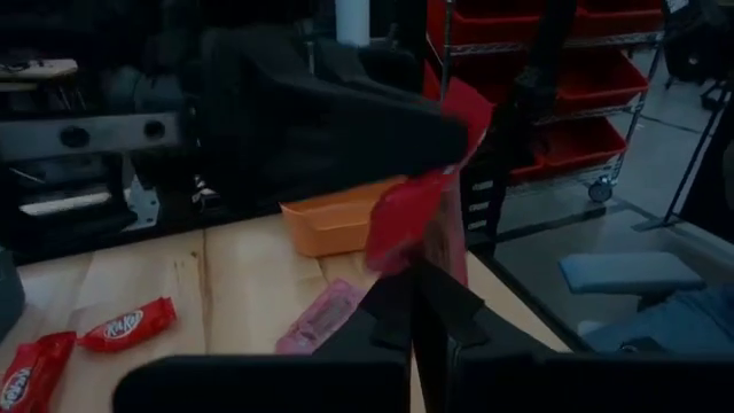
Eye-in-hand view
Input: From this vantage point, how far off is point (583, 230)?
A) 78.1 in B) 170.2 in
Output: A) 78.1 in
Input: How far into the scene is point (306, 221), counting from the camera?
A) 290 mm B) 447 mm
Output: B) 447 mm
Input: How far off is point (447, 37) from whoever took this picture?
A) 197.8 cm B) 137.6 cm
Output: B) 137.6 cm
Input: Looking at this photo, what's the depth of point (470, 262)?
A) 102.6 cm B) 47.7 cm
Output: B) 47.7 cm
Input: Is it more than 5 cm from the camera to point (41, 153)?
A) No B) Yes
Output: B) Yes
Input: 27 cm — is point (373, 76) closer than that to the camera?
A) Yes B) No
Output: A) Yes
